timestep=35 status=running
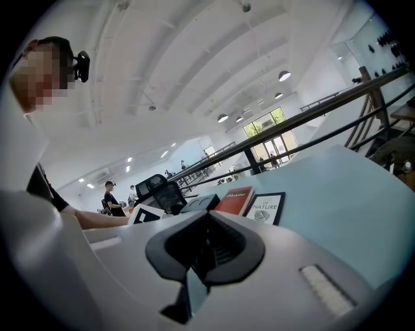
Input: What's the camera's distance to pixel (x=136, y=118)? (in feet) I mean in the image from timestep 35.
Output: 9.6 feet
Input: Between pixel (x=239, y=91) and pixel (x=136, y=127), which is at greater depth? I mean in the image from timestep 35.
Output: Pixel (x=239, y=91)
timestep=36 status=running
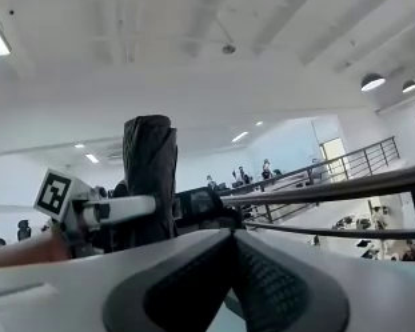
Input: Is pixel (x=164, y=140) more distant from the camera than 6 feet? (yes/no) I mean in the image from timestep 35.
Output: Yes
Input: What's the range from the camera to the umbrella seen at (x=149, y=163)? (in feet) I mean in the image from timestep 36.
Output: 0.9 feet
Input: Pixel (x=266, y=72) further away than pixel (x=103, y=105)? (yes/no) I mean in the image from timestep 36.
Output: Yes
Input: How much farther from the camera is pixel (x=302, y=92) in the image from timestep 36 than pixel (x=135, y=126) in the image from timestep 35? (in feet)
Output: 4.2 feet
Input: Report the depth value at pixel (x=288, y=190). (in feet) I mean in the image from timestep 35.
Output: 1.2 feet
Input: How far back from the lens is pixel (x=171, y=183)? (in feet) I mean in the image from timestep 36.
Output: 0.9 feet
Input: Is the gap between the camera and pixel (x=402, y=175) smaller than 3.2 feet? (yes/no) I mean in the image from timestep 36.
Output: Yes
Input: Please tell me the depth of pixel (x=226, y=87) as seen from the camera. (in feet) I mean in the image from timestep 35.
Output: 12.6 feet
